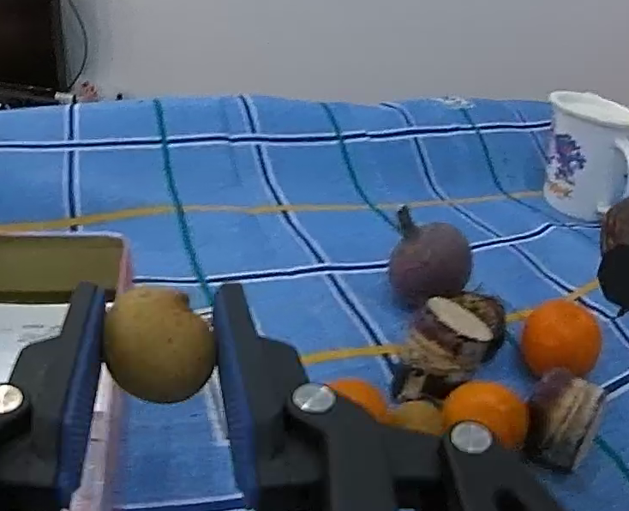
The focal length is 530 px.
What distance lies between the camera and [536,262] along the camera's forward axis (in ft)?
1.200

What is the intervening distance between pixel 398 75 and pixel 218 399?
1.297m

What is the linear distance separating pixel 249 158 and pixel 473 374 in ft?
0.869

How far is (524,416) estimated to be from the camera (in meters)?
0.208

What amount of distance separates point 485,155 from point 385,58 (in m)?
0.970

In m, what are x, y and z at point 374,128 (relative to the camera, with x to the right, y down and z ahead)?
(0.058, -0.114, 0.475)

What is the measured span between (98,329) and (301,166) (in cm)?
34.7

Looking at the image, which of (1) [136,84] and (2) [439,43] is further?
(1) [136,84]

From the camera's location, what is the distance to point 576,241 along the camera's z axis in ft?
1.250

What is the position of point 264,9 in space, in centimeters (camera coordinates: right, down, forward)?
(-12.0, -70.5, 140.0)

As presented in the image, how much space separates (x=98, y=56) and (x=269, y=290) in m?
1.666

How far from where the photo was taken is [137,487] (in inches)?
7.25

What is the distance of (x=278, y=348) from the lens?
0.331 ft

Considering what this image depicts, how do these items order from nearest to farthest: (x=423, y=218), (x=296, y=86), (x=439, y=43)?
(x=423, y=218), (x=439, y=43), (x=296, y=86)

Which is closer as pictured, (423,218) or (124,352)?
(124,352)

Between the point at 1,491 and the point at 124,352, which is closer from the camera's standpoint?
the point at 1,491

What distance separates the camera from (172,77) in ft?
5.207

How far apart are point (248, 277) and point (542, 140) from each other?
38.1 centimetres

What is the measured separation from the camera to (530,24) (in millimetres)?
1198

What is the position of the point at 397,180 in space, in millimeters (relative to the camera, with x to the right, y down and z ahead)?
(75, -63, 460)

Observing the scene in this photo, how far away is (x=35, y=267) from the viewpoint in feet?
0.831

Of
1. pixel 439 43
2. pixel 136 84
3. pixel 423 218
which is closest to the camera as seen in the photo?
pixel 423 218

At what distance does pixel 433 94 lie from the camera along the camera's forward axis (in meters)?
1.369
